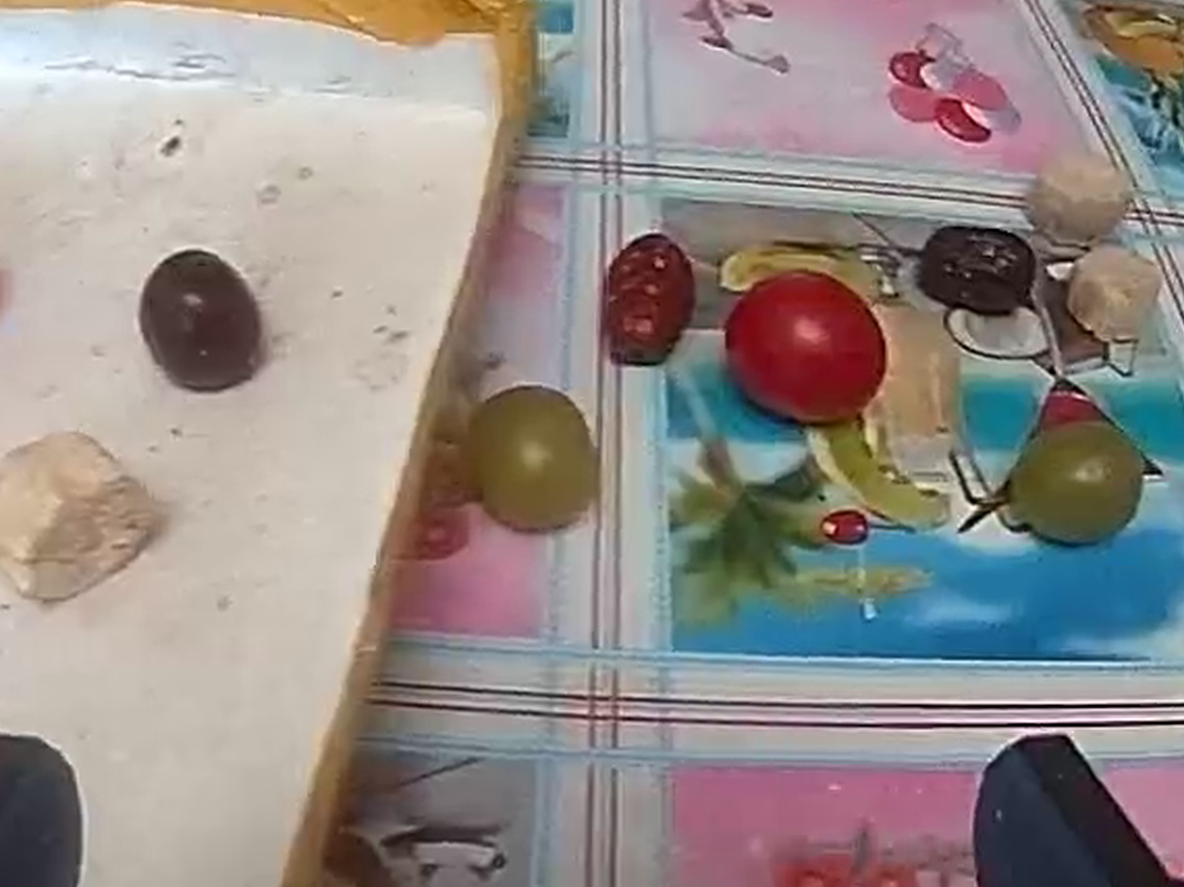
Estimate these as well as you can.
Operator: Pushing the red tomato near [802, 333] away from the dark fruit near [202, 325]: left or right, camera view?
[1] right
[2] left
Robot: 1
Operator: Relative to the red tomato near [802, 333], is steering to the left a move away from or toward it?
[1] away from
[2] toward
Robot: 1
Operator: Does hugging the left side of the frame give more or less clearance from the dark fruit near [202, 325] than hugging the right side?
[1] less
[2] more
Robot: 1
